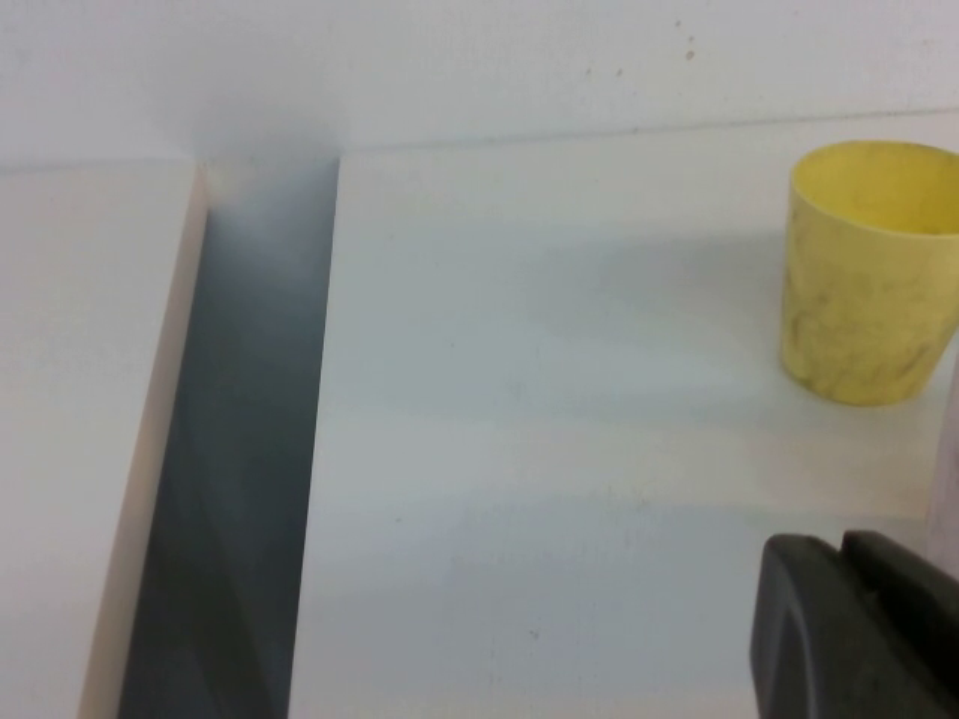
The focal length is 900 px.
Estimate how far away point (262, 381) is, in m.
0.705
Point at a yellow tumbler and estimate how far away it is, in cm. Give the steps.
Location: (871, 292)
Edge pixels: (869, 141), (869, 405)
Size in the image = 405 - 141 = 264 px
Actual size: about 10.7 cm
Distance = focal length * actual size / size in the image = 900 * 10.7 / 264 = 36.5 cm
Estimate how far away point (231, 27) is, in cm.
53.9
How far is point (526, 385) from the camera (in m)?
0.399
